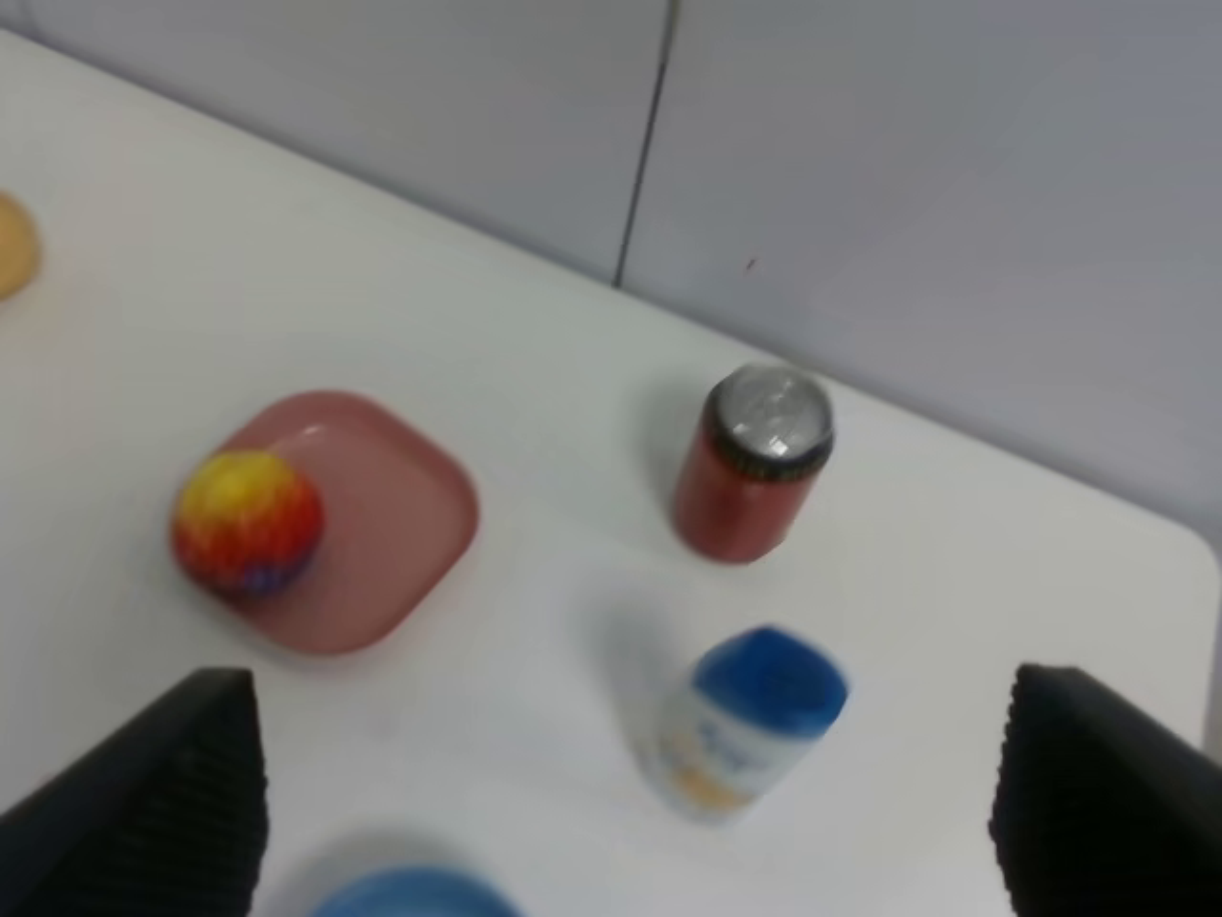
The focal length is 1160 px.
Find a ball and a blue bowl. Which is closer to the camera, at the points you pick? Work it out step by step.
Ball: at (249, 514), depth ≈ 52.4 cm
Blue bowl: at (405, 889), depth ≈ 47.0 cm
Comparison: 47.0 < 52.4
Closer to the camera: blue bowl
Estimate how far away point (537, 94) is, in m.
0.602
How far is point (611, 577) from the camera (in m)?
0.604
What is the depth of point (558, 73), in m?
0.584
